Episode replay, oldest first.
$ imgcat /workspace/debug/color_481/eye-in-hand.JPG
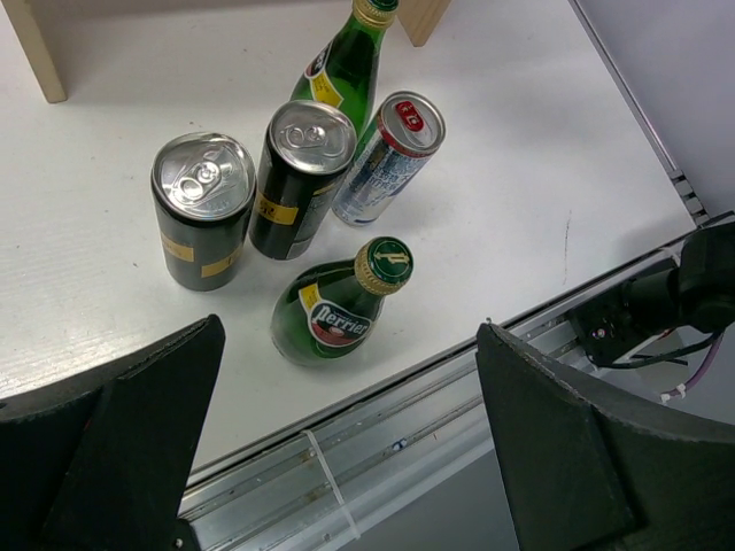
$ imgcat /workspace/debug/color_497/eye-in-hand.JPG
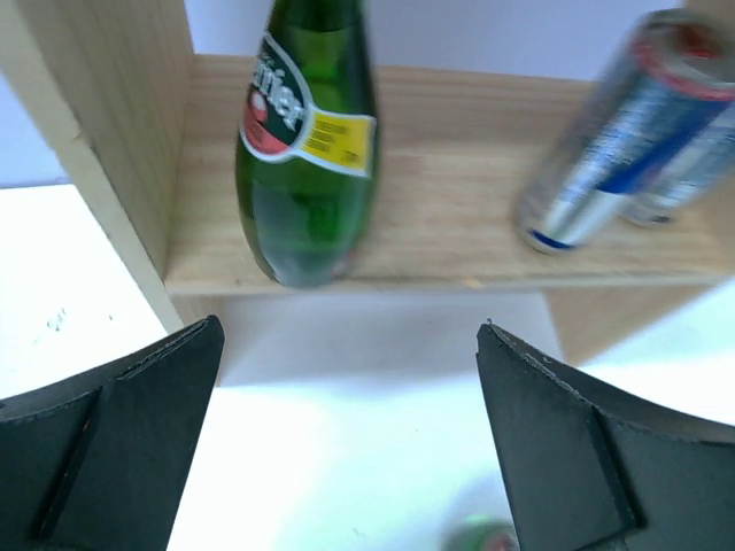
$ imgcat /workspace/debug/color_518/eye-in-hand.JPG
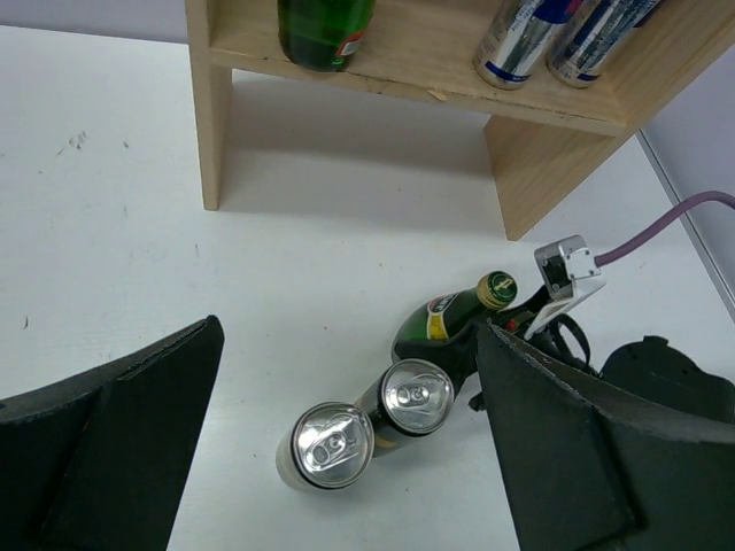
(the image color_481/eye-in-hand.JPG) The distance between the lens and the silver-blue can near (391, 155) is 33 cm.
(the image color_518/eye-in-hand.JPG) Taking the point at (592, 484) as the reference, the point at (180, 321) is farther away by 37 cm.
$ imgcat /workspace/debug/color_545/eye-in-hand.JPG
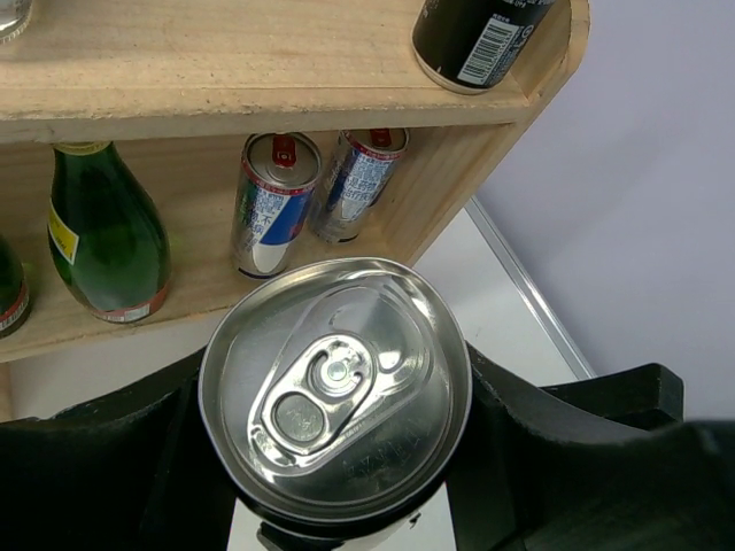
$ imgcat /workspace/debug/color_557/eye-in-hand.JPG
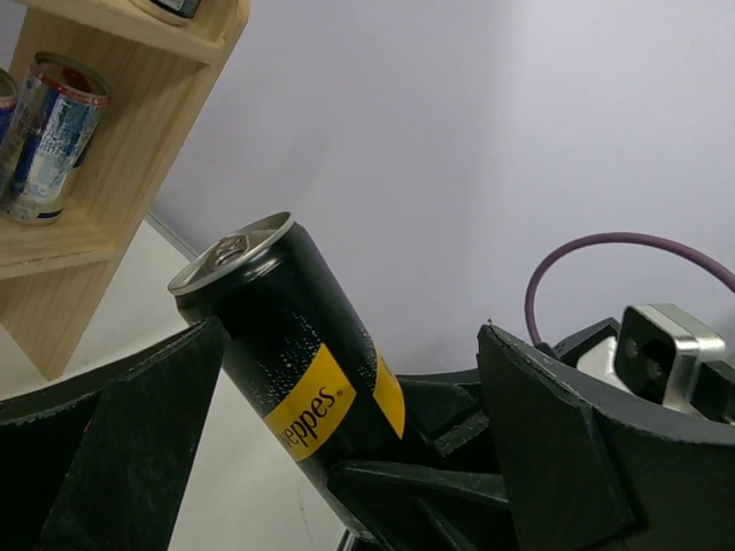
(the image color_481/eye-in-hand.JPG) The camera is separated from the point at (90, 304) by 34 cm.
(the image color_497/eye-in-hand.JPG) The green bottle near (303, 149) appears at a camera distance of 17 cm.
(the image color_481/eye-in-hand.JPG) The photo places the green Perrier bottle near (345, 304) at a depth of 26 cm.
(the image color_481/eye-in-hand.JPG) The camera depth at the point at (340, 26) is 50 cm.
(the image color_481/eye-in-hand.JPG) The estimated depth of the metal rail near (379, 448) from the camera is 38 cm.
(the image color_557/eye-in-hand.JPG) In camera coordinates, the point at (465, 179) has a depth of 72 cm.
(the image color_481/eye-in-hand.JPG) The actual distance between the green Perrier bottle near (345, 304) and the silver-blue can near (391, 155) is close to 13 cm.
